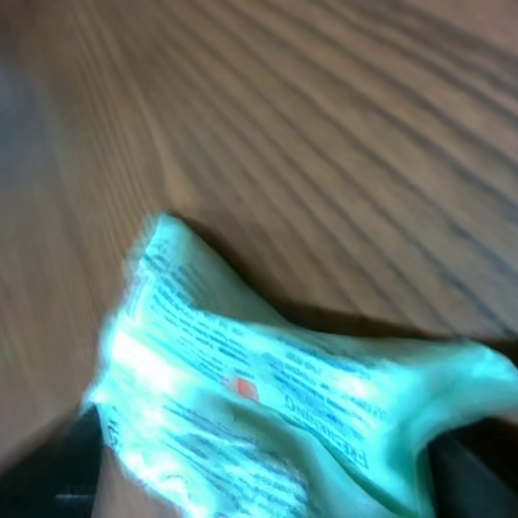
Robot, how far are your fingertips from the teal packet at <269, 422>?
0.2 in
